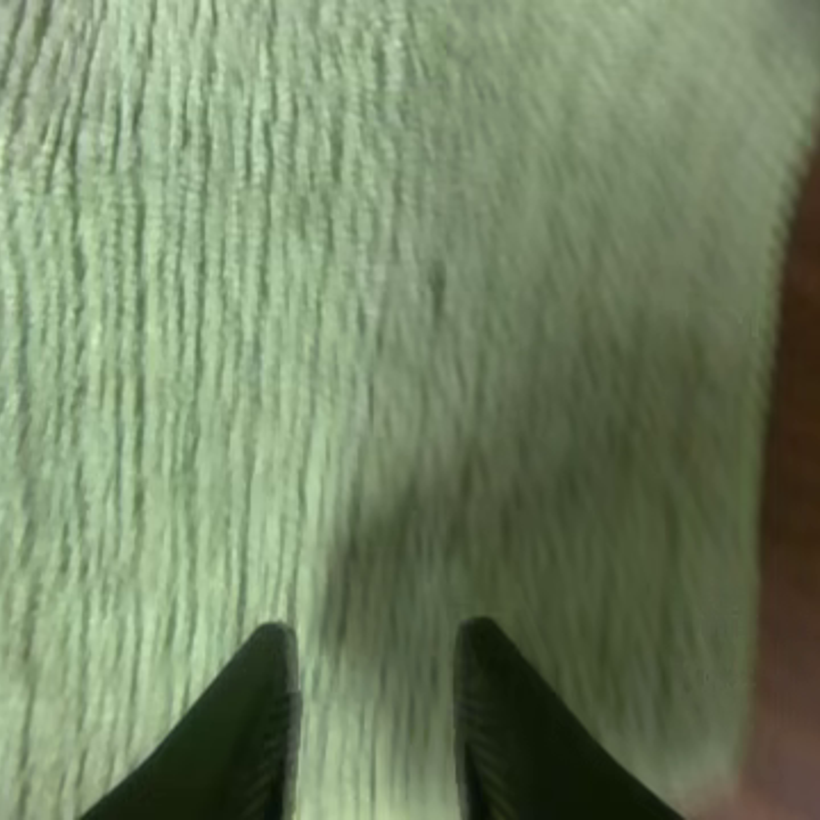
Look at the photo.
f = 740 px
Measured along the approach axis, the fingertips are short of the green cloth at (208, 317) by 0.031 m.
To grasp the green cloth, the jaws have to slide left.
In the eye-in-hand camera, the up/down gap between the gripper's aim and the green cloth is 0.038 m up.
